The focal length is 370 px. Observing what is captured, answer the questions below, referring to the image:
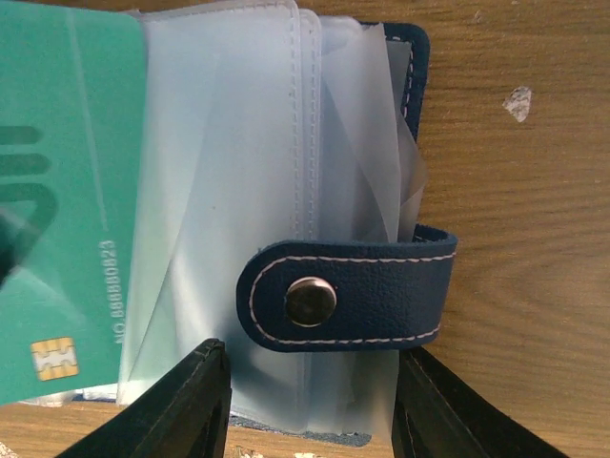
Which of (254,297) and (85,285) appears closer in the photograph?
(254,297)

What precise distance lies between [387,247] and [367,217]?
1.3cm

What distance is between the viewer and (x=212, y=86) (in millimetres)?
81

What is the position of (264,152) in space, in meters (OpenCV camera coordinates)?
(-0.009, -0.017, 0.082)

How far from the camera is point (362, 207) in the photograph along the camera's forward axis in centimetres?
8.2

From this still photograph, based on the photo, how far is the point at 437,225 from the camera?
0.087m

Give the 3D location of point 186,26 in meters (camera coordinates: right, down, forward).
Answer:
(-0.026, -0.045, 0.081)

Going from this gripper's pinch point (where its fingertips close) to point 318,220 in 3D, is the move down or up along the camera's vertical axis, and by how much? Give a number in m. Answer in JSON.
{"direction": "up", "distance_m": 0.035}

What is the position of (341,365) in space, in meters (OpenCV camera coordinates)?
(0.008, 0.032, 0.089)

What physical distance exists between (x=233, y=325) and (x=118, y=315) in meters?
0.032

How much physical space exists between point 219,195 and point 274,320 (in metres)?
0.033

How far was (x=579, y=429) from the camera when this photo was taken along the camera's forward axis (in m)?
0.095

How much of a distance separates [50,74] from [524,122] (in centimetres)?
10.5

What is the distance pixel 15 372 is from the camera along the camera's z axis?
0.093 metres

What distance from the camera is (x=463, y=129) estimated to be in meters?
0.082

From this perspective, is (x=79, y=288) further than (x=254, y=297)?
Yes

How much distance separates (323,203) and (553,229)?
5.3 centimetres

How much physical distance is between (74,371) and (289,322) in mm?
68

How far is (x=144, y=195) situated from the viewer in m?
0.090

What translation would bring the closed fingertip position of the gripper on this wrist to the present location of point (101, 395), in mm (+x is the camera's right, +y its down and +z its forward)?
(-59, 14, 10)

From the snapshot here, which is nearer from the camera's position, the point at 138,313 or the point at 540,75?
the point at 540,75

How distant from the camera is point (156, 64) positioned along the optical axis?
8.3 centimetres

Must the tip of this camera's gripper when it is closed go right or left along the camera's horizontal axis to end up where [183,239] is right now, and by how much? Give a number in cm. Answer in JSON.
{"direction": "left", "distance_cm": 3.0}

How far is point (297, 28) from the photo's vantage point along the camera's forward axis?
7.7cm

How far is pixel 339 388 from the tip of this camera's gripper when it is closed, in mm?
11
